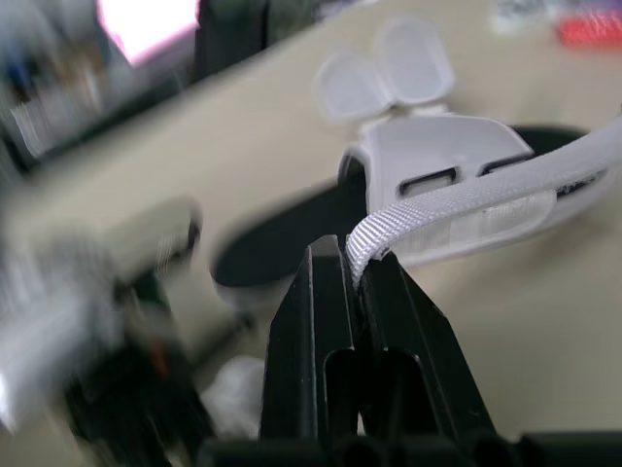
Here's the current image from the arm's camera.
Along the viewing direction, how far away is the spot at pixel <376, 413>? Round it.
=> 6 centimetres.
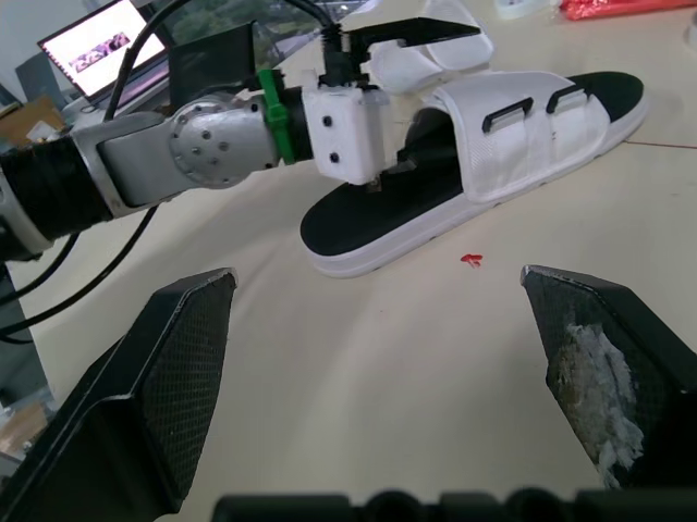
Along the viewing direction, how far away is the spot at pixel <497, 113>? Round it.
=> 25 centimetres.
